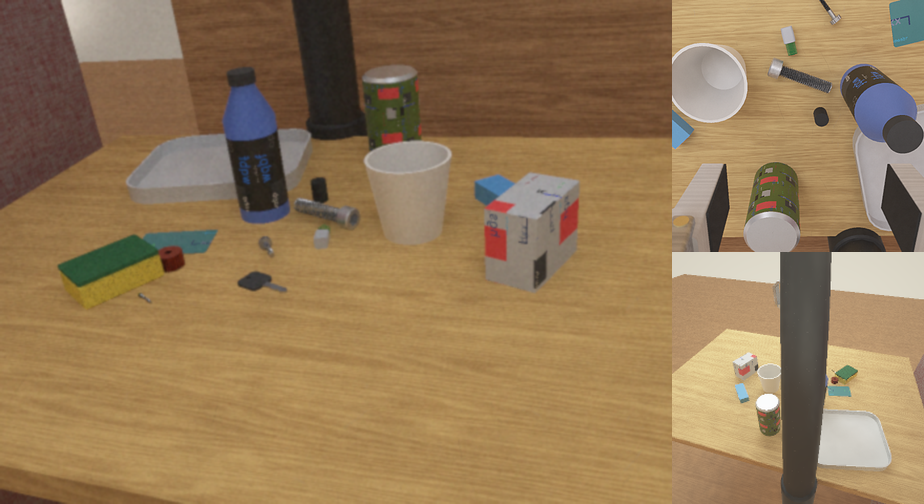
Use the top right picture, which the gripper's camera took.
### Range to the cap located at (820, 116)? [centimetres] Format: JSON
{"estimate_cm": 39.6}

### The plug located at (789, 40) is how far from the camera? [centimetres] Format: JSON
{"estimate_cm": 37.1}

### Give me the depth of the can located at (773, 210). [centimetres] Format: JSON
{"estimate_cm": 34.3}

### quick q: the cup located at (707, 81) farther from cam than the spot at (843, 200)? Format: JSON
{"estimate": false}

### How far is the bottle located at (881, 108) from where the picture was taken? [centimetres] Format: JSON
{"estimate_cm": 27.7}

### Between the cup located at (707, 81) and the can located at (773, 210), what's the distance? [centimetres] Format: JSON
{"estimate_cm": 18.7}

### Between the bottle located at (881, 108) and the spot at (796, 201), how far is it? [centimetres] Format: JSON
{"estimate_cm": 17.5}

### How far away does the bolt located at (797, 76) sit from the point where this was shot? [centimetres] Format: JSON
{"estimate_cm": 38.3}

